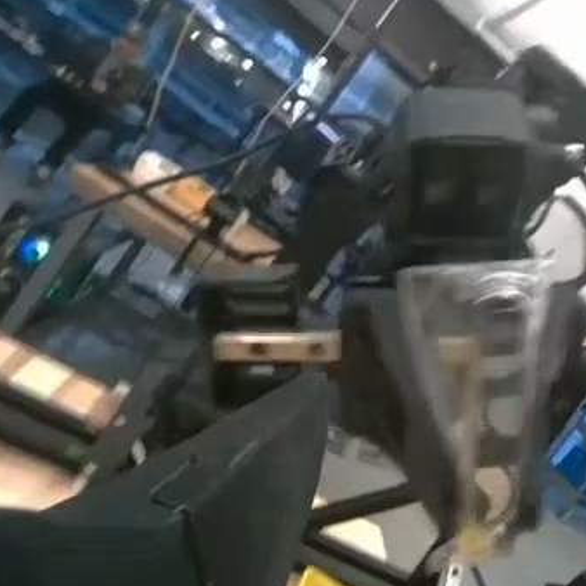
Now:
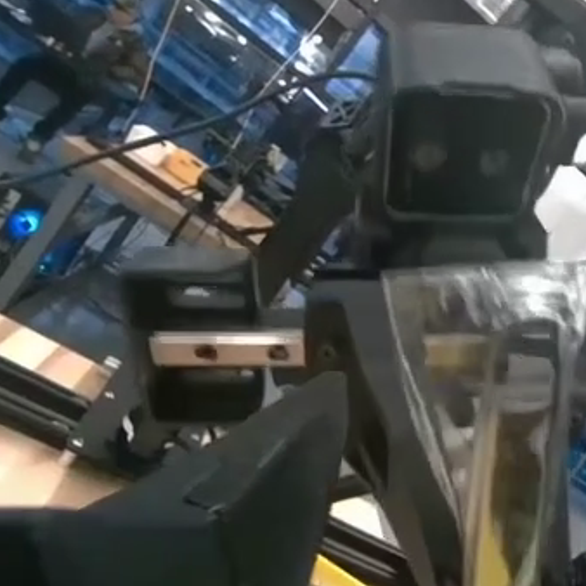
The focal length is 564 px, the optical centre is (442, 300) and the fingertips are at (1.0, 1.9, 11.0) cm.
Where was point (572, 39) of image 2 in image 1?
[564, 99]
